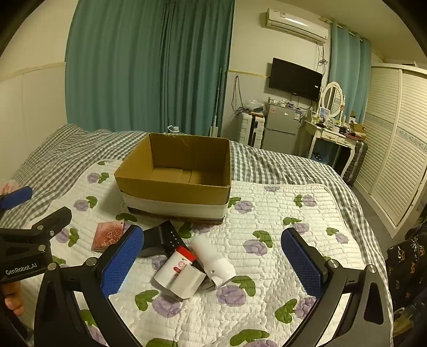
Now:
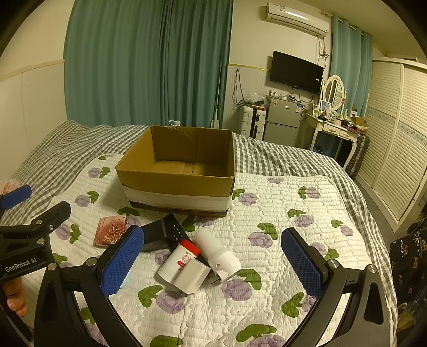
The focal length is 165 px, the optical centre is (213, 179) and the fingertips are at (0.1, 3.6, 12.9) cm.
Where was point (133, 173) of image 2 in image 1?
[131, 180]
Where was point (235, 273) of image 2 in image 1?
[229, 280]
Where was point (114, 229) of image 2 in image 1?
[112, 235]
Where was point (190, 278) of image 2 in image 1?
[185, 283]
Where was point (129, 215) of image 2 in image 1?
[127, 221]
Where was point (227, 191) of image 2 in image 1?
[223, 199]
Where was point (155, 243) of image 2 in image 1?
[152, 248]
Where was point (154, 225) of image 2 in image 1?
[151, 232]
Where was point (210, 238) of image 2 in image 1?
[206, 245]
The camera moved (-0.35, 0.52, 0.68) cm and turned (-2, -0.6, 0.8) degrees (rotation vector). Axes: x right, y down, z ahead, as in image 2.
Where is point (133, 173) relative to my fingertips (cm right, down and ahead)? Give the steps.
Match in image 1: (131, 180)
Lens distortion: small
Corrected for the turn = (131, 180) rotated by (2, 0.6, -0.8) degrees = (133, 175)
Parallax in y = 175 - 173 = 2 px, too small to triangulate
Depth by eye: about 26.3 cm
Right of the camera: about -14.0 cm
Down from the camera: about -1.0 cm
From the fingertips = (right, down, depth) - fingertips = (-14.0, -1.0, 26.3) - (0.1, 3.6, 12.9) = (-14.1, -4.6, 13.4) cm
If I closed now, would that point be between the fingertips? no
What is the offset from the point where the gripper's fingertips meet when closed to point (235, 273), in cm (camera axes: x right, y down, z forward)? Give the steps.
Match in image 1: (229, 280)
Lens distortion: too large to triangulate
Depth by eye: about 22.7 cm
Right of the camera: about 3.4 cm
Down from the camera: about 14.8 cm
From the fingertips = (right, down, depth) - fingertips = (3.4, 14.8, 22.7) - (0.1, 3.6, 12.9) = (3.3, 11.2, 9.8) cm
If I closed now, would that point be between the fingertips? no
